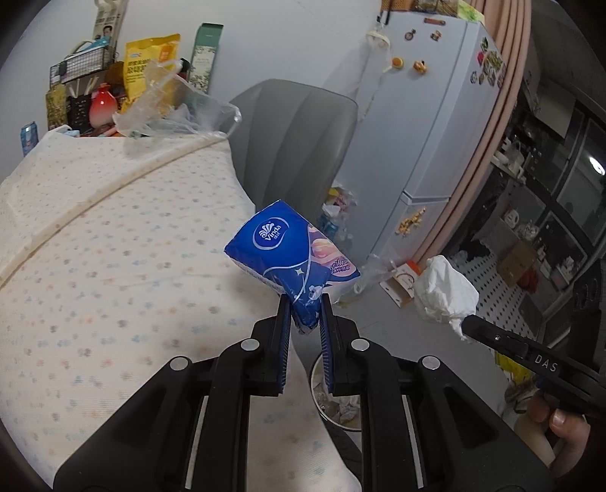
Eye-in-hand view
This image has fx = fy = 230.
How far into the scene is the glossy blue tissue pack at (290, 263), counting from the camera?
124 mm
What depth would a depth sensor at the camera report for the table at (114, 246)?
199 mm
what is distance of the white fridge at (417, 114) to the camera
747 mm
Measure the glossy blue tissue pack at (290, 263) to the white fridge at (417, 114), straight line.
937 mm
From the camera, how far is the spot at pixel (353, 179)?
1152 mm
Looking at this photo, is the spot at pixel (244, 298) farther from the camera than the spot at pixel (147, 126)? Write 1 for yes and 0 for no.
0
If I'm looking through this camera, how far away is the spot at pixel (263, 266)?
124 mm
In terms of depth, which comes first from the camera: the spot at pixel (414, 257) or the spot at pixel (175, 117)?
the spot at pixel (175, 117)
